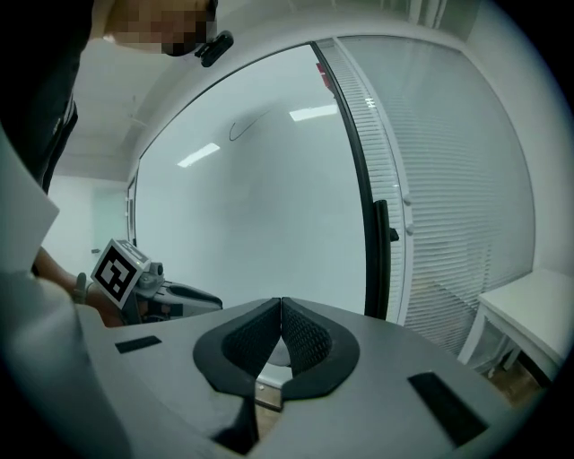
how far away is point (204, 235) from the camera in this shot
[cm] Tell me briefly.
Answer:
It's about 33.8 cm away.
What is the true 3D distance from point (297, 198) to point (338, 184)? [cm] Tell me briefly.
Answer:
About 7.9 cm.
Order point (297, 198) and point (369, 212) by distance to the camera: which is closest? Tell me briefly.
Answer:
Point (369, 212).
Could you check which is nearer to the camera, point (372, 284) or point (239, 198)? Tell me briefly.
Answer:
Going with point (372, 284).
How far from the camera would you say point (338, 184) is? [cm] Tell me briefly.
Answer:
Somewhere near 22.4 cm.
